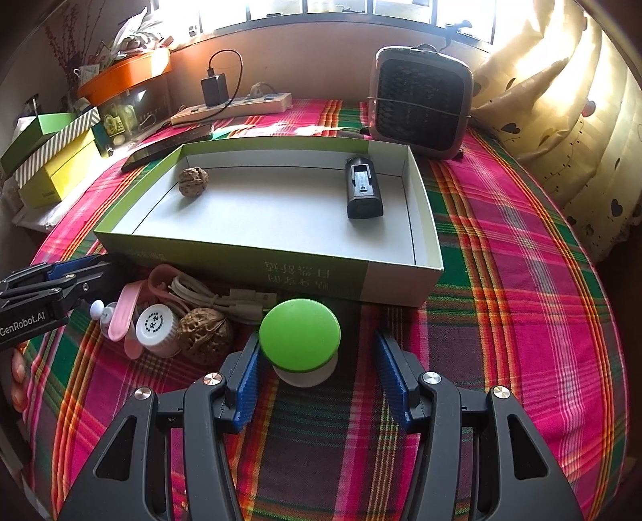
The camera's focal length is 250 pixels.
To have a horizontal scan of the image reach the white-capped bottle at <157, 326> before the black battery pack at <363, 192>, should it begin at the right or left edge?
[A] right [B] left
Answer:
[B]
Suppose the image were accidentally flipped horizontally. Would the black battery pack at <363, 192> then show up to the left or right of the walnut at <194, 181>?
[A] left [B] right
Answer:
[A]
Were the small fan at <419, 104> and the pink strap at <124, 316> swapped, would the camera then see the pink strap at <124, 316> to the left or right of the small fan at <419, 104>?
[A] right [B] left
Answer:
[A]
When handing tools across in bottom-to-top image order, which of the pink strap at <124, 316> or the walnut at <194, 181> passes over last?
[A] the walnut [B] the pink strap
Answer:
[A]
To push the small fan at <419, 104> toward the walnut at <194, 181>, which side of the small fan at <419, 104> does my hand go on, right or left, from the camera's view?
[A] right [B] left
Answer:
[A]
